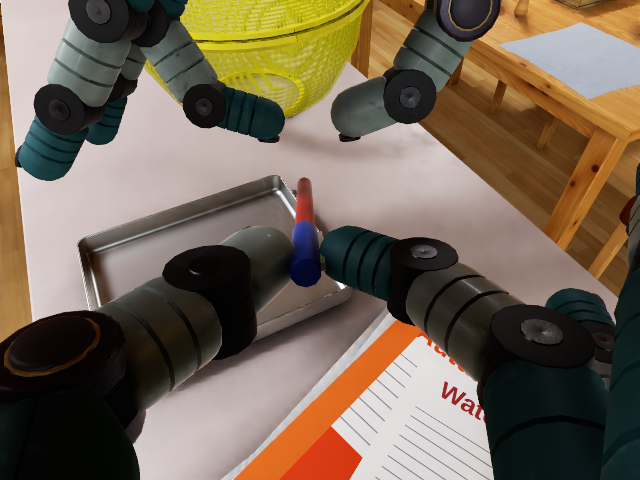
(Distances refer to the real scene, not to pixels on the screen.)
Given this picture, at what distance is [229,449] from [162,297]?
20.5 centimetres

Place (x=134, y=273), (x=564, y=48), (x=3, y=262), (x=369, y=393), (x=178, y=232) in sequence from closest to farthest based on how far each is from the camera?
1. (x=369, y=393)
2. (x=134, y=273)
3. (x=178, y=232)
4. (x=564, y=48)
5. (x=3, y=262)

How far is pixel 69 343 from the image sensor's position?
0.121m

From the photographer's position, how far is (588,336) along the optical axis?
0.423 ft

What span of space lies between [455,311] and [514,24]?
1720 mm

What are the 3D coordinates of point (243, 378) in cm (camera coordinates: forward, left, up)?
(34.5, 5.8, -10.4)

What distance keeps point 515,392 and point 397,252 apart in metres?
0.071

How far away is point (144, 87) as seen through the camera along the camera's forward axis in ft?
2.059

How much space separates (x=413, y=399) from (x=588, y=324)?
0.459 ft

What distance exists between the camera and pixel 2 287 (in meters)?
1.795

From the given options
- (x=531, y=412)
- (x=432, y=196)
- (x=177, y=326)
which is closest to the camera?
(x=531, y=412)

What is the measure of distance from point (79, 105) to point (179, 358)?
16.0cm

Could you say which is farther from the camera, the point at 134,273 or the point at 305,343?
the point at 134,273

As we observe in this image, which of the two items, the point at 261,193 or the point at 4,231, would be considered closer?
the point at 261,193

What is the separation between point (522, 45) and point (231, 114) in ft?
4.857

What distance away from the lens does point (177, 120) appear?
573 millimetres

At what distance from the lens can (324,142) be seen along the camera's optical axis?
0.539m

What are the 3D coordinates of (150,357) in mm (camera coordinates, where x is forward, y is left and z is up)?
(134, 50, -34)

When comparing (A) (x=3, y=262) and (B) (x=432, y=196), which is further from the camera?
(A) (x=3, y=262)

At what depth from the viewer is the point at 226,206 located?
0.464 metres

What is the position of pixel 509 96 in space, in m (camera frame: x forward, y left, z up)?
(2.659, -1.102, 0.834)

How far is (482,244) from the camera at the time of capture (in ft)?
1.409

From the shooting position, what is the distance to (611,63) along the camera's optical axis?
1373 mm
